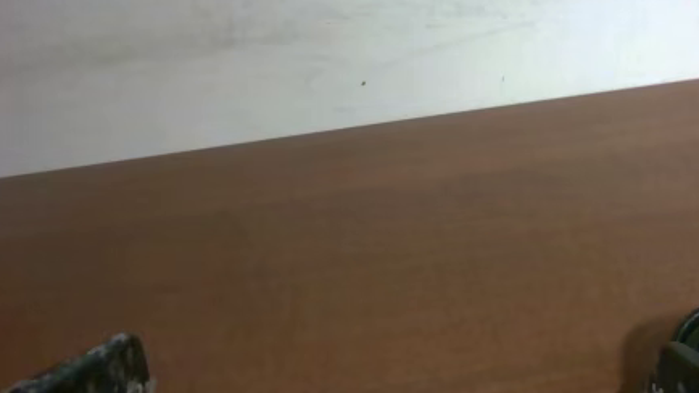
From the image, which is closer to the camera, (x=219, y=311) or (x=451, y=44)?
(x=219, y=311)

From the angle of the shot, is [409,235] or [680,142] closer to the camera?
[409,235]

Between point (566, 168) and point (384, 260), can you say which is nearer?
point (384, 260)

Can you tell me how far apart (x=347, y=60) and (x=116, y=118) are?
0.906 feet

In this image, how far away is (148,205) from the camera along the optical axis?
551 mm

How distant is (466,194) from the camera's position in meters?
0.46

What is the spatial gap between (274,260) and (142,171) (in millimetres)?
277

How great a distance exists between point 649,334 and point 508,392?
0.309 ft

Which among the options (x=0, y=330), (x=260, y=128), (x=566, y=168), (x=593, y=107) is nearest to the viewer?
(x=0, y=330)

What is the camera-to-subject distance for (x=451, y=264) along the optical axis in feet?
1.25

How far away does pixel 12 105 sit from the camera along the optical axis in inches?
24.86

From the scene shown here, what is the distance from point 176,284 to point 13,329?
0.384 feet

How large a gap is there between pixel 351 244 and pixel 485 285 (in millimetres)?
119

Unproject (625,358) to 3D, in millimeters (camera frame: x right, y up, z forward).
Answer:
(156, -92, 281)

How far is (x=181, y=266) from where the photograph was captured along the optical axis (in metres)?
0.45

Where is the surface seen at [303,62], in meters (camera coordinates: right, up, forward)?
(-0.050, 0.151, 0.590)

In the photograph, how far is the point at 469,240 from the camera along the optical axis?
15.80 inches

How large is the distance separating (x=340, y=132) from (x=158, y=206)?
0.21 meters

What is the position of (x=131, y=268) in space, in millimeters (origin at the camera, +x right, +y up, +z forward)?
(-180, -59, 458)

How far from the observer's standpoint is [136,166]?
2.113 feet

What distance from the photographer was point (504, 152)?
51.0 centimetres

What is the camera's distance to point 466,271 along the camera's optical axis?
0.37 metres

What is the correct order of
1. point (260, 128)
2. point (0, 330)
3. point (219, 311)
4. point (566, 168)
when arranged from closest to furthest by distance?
1. point (219, 311)
2. point (0, 330)
3. point (566, 168)
4. point (260, 128)
